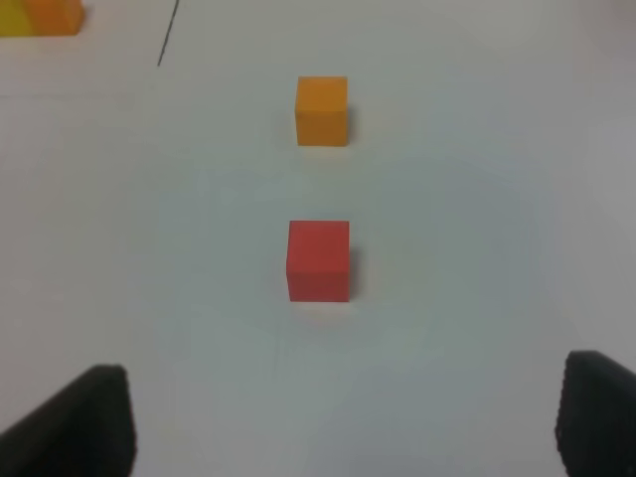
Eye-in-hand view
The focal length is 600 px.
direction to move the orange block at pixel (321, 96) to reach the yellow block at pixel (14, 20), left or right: left
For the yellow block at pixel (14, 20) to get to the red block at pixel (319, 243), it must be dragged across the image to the right.
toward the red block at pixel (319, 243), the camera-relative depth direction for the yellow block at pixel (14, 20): closer
